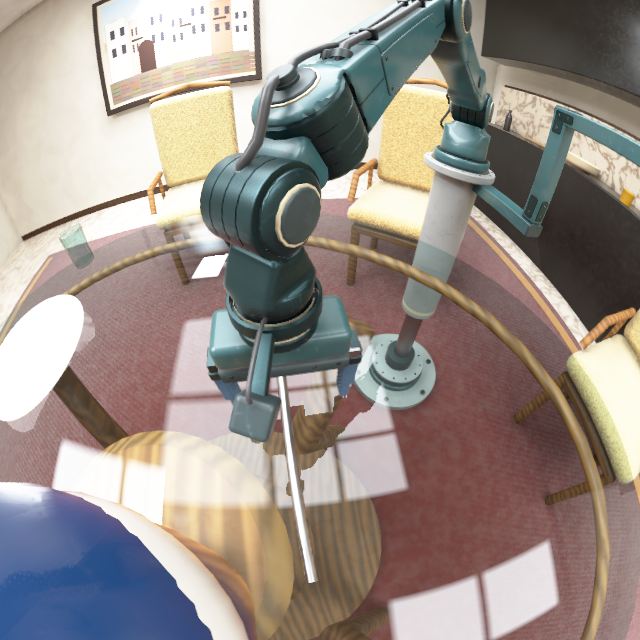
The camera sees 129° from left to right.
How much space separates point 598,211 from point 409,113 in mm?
1414

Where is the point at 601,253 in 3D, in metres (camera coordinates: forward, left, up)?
(1.171, -1.851, 0.437)

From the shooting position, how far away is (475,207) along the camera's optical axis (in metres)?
2.47

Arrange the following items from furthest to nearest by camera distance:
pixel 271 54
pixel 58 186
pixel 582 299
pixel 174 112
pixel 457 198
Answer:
pixel 58 186, pixel 271 54, pixel 582 299, pixel 174 112, pixel 457 198

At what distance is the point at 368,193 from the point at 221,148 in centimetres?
92.3

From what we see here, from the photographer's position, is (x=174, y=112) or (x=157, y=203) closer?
(x=174, y=112)

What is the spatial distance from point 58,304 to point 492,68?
428.8 cm

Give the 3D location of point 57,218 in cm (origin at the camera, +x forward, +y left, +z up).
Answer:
(245.5, 350.1, 135.4)

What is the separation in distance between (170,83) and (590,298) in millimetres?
3967

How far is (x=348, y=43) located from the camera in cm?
10.7

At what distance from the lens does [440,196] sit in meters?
0.58

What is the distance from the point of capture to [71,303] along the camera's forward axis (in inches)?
16.55

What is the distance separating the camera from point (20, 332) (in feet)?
1.21

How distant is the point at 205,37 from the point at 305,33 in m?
0.95

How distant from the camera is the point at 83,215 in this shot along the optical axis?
2583 mm

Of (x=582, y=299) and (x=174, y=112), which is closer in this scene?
(x=174, y=112)

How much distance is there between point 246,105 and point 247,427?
3.14 m

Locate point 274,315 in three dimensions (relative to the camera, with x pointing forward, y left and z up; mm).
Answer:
(172, 28, 3)

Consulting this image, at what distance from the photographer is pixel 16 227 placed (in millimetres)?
2238

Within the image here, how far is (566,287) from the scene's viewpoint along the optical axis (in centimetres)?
154.1

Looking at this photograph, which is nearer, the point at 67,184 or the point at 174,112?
the point at 174,112

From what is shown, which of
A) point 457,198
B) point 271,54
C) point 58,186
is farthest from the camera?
point 58,186

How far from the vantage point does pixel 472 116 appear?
42.2 cm
